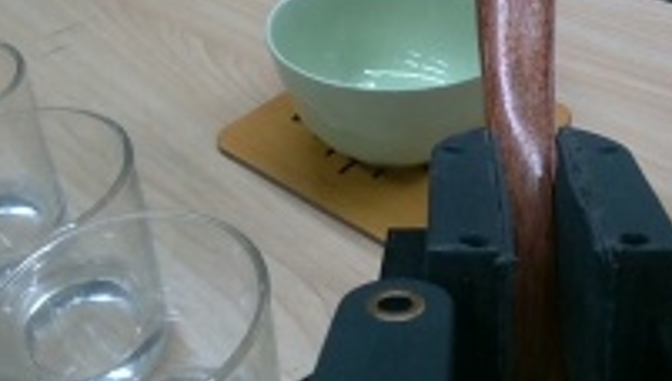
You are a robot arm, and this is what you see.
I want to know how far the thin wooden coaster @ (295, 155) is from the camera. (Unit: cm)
37.2 cm

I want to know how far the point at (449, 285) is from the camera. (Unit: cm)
7.6 cm

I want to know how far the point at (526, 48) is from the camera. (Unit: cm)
10.3 cm

